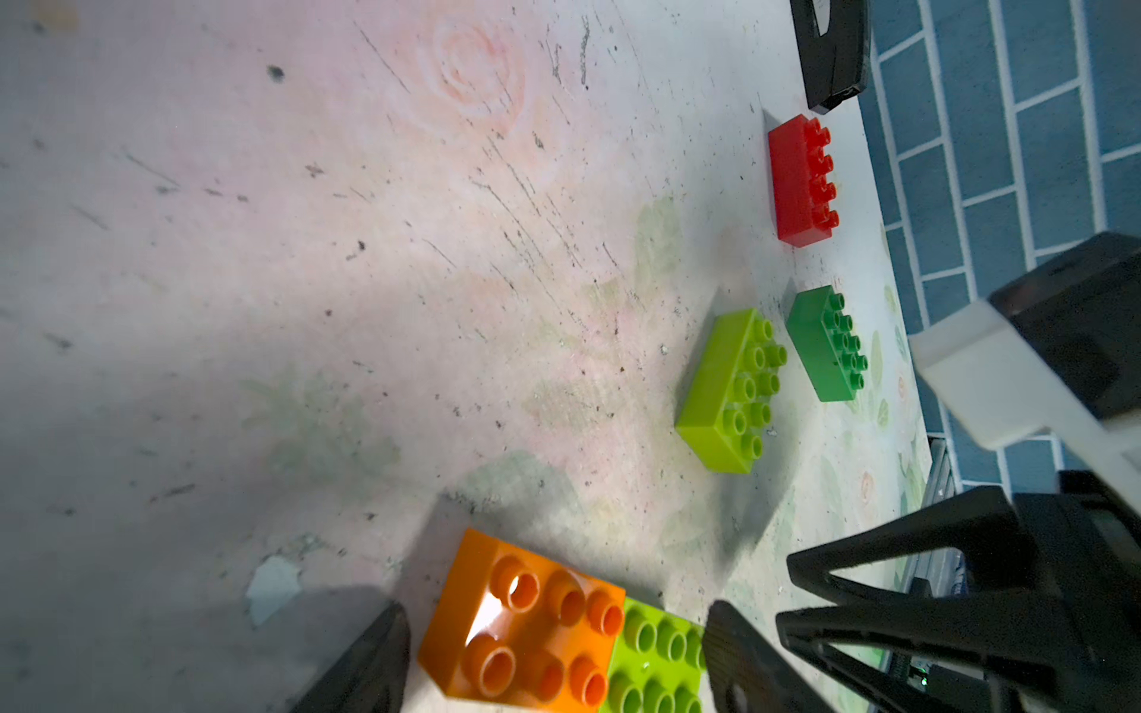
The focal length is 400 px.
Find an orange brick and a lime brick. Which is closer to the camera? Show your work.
Orange brick: pixel (525, 627), depth ≈ 9.6 cm
Lime brick: pixel (727, 412), depth ≈ 15.7 cm
Comparison: 9.6 < 15.7
Closer to the camera: orange brick
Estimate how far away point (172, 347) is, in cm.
7.6
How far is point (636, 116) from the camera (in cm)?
16.4
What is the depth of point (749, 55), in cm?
23.2
